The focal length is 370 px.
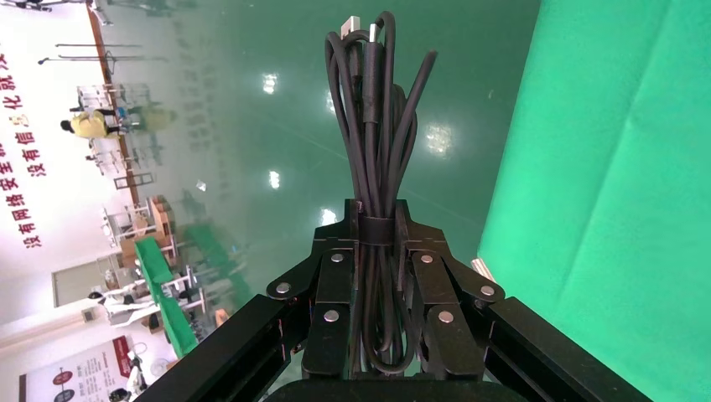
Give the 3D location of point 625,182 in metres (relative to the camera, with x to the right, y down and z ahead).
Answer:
(0.276, -0.024, 0.371)

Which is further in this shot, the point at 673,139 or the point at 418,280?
the point at 673,139

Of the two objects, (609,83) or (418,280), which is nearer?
(418,280)

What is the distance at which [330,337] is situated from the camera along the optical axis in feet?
0.285

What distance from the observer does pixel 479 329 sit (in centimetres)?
10.6

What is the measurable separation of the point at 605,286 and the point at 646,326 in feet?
0.172

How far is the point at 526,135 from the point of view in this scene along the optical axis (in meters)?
0.440

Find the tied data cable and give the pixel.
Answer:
(374, 126)

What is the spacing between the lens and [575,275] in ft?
1.416

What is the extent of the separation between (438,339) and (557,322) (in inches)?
18.14

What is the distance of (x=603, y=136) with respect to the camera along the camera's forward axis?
378 millimetres

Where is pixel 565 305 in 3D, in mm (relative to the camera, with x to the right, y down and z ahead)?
(260, 124, 450)

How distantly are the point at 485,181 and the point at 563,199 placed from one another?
101mm

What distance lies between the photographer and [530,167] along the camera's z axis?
0.445m

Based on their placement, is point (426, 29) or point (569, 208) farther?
point (426, 29)

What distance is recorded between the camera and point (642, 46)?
33.7 centimetres

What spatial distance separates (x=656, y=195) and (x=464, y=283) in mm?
358

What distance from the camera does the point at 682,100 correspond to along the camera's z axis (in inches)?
12.74
